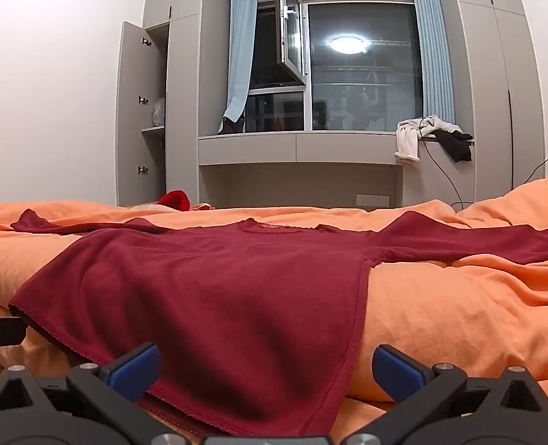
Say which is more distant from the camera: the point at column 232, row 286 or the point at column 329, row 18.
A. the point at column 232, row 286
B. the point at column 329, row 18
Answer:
B. the point at column 329, row 18
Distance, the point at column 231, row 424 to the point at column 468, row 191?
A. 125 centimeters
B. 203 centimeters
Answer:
B. 203 centimeters
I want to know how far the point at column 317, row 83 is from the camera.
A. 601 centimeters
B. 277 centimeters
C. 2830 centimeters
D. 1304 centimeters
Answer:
B. 277 centimeters
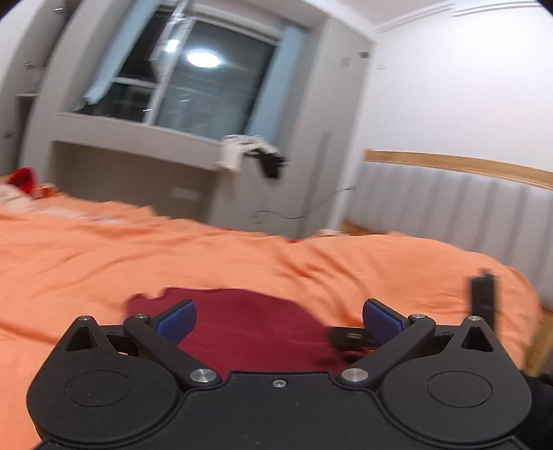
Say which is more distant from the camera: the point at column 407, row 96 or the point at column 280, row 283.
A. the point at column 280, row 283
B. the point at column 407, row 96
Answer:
B. the point at column 407, row 96
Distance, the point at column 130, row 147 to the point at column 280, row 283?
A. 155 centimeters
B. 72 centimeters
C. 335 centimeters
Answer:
A. 155 centimeters
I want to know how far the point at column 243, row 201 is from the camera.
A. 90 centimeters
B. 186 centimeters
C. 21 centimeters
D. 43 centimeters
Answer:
B. 186 centimeters
